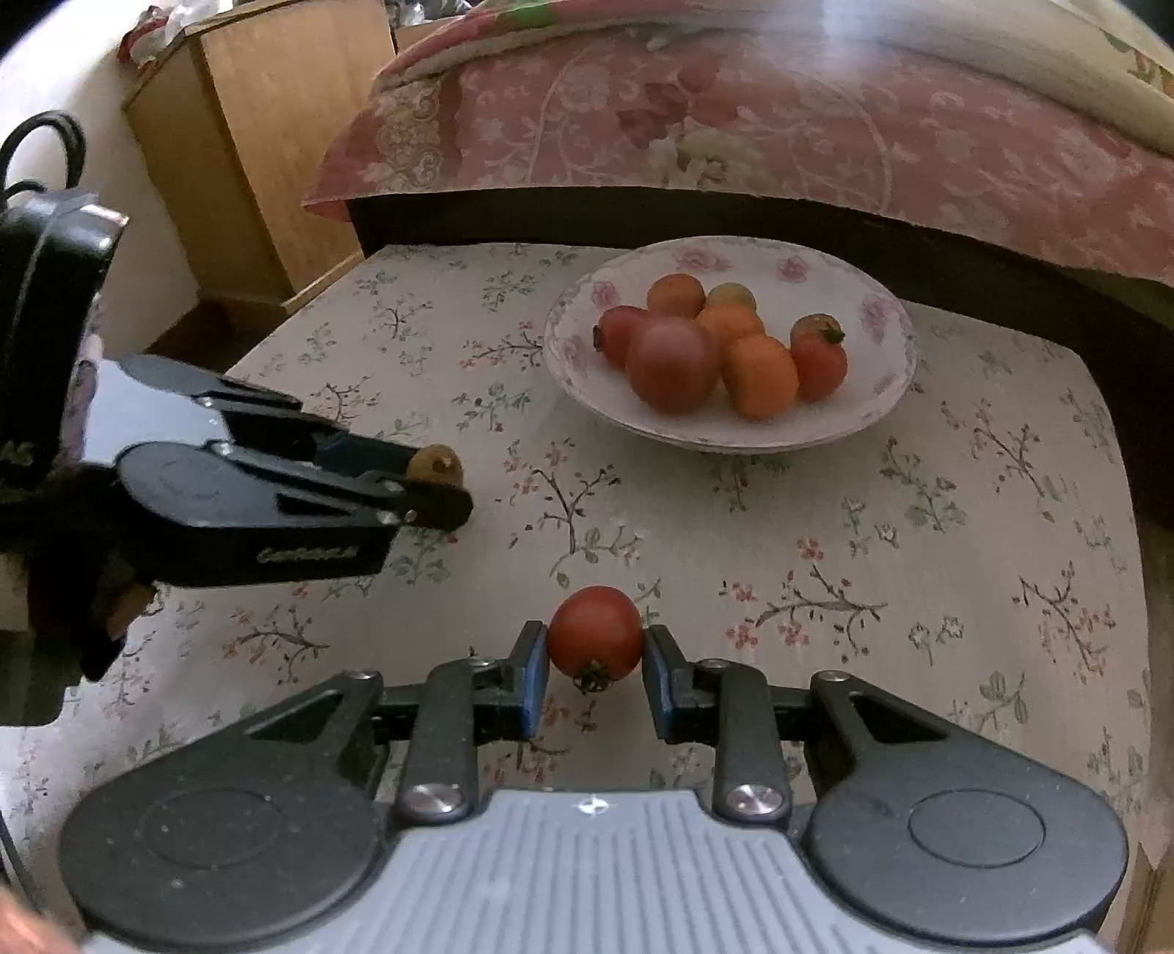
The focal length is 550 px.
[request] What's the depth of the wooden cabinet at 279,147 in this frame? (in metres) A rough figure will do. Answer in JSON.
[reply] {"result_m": 0.59}
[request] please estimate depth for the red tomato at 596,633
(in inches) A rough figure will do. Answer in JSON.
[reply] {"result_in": 5}
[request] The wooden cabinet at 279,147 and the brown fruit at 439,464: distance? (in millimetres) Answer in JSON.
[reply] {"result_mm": 766}
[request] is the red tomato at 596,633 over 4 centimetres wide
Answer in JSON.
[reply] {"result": false}
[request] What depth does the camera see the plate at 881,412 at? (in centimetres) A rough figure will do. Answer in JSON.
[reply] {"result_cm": 19}
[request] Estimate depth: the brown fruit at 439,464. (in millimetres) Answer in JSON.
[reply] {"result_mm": 221}
